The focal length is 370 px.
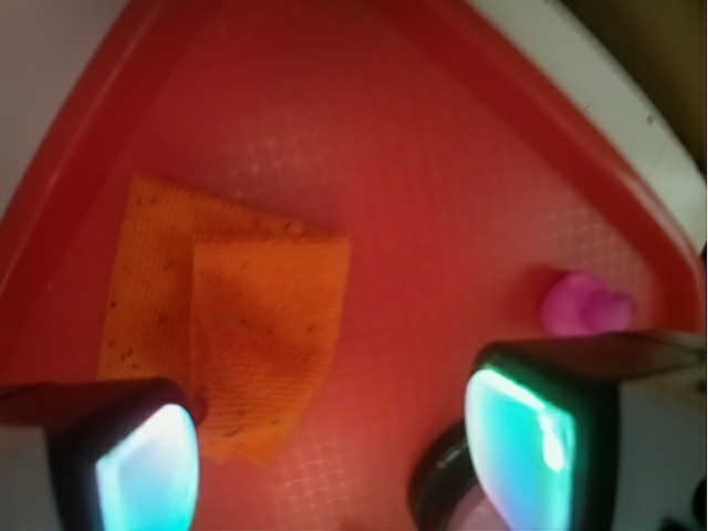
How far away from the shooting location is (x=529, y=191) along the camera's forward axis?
0.14m

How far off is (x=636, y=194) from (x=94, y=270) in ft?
0.67

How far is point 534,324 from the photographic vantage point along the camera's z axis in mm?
154

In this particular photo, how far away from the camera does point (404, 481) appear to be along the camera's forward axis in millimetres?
162

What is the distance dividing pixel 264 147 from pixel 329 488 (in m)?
0.14

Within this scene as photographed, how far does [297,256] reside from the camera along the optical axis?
0.12 meters

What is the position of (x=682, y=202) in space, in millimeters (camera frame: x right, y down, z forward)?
(166, -33, 159)

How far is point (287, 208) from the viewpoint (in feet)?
0.41

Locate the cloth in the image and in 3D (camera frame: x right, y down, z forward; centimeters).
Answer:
(232,333), at (-3.4, 2.1, 12.1)

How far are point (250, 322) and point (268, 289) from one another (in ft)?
0.04

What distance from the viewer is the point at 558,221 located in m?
0.14

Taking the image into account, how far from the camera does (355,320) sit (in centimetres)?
14.0

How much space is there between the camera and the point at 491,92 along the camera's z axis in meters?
0.13

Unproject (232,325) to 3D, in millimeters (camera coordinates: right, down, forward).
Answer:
(-34, 18, 121)

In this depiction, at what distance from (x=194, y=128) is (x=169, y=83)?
0.051 ft

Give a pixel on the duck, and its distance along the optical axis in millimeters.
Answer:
(587, 304), 140 millimeters
